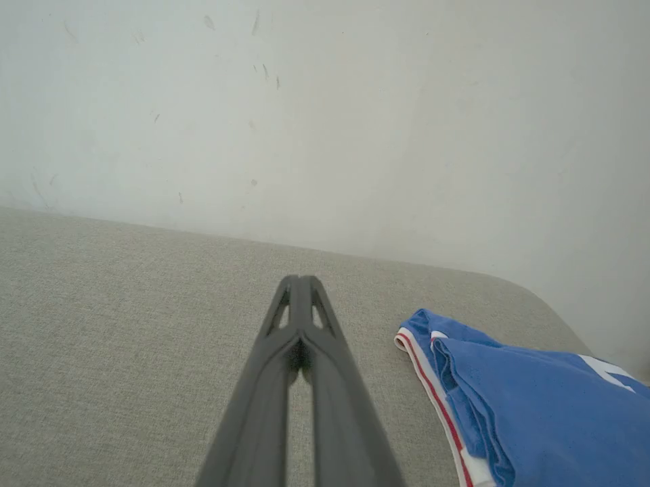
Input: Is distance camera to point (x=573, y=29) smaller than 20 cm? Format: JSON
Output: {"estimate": false}
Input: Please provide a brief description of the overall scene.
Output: The photograph shows a flat, greyish-beige surface set against a pale wall bearing several dark scuff marks. A folded piece of cloth lies towards the right side, partly outside the frame. The dark grey fingers of a gripper extend into the view from the bottom.
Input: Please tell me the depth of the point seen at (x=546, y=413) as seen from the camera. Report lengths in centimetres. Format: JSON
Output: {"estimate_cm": 23.2}
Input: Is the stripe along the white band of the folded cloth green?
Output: No, the stripe along the white band is red.
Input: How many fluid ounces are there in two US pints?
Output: Two US pints contain 32 US fluid ounces.
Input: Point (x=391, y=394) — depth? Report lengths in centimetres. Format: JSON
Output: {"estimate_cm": 25.9}
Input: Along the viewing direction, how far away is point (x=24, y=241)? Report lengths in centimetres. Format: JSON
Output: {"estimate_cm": 34.9}
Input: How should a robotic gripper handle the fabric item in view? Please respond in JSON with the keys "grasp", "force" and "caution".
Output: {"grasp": "Pinch a raised fold or an edge of the fabric between the fingers", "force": "Light to moderate, sufficient to prevent the cloth from slipping", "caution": "Lift slowly, as the folded layers may separate or unfold"}
